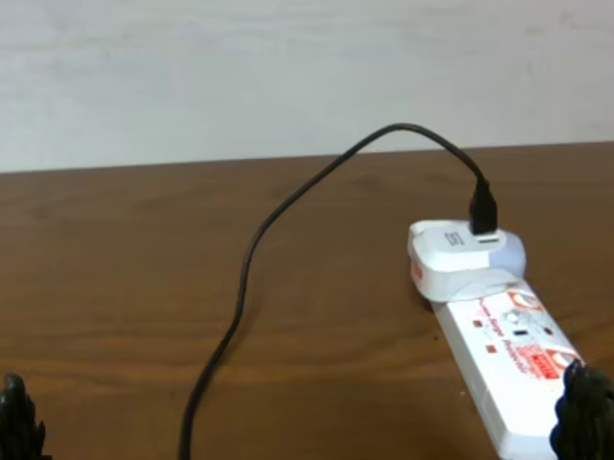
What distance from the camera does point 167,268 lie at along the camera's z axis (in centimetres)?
42.8

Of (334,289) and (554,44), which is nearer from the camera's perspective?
(334,289)

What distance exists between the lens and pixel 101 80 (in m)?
0.56

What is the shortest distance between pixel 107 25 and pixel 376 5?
27.6cm

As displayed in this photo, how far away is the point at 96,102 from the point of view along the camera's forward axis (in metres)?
0.57

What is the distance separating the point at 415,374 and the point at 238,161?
1.215 ft

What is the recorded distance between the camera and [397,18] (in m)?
0.56

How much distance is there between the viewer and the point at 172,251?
1.477 ft

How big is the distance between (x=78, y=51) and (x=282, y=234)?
11.65 inches

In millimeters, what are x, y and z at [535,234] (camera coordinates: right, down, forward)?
(195, 4, 457)

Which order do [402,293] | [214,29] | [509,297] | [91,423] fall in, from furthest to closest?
[214,29] → [402,293] → [509,297] → [91,423]

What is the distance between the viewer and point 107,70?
21.76 inches

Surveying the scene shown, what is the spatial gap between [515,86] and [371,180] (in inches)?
8.01

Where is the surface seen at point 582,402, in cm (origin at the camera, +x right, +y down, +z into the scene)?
(4.7, 2.9, 9.0)

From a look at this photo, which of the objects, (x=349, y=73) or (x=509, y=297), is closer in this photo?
(x=509, y=297)

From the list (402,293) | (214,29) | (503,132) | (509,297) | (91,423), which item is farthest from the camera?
(503,132)

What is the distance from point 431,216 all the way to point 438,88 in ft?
0.61

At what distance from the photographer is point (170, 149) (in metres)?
0.60

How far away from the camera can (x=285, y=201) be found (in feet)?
1.68

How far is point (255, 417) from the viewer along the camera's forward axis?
0.30 m

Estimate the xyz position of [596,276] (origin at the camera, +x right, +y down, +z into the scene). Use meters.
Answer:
(0.219, 0.035, 0.404)

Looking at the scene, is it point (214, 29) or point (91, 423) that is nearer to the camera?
point (91, 423)

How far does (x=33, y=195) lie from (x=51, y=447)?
1.156ft
